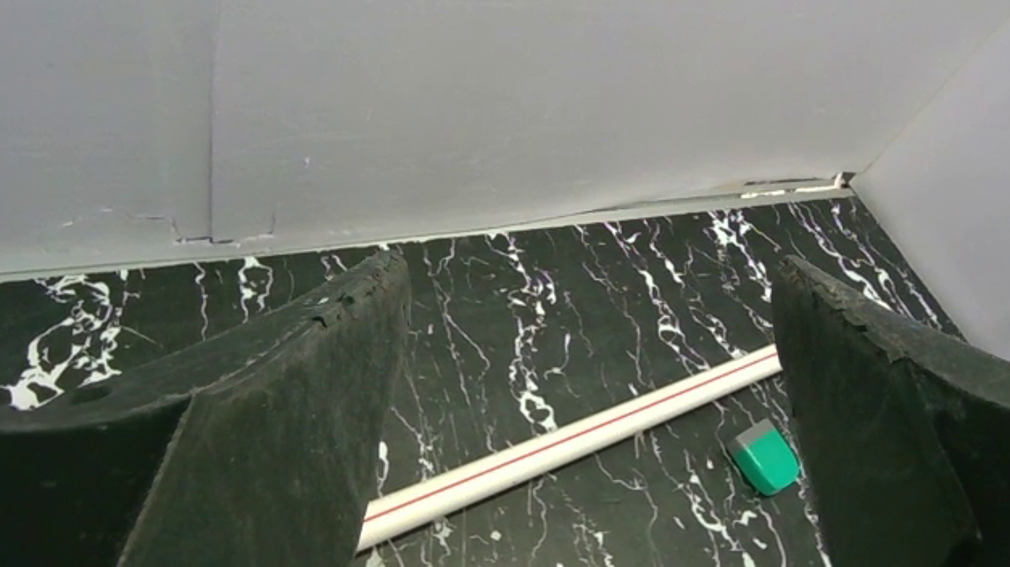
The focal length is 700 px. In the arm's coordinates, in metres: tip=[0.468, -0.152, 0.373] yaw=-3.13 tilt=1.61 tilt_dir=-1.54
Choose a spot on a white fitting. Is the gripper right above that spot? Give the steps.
White fitting: pixel (434, 498)
Spot straight below the gripper: below the image
Offset right in the image ~ 0.035 m
Offset up in the image ~ 0.067 m
Image right, in the arm's axes = (cos(yaw), sin(yaw)) = (cos(-3.13), sin(-3.13)) = (-1.000, -0.012)
Image up, in the arm's axes = (-sin(yaw), cos(yaw)) = (0.012, -1.000)
Move = offset right * image right + offset up * image up = 0.035 * (-1.000, -0.012) + 0.067 * (0.012, -1.000) = (-0.034, -0.067) m
Target = tip + move = (0.468, -0.152) + (-0.034, -0.067) = (0.434, -0.219) m
Length of the move = sqrt((-0.034)**2 + (-0.067)**2) = 0.075 m
Lined up (within 0.02 m)? 0.075 >= 0.02, so no
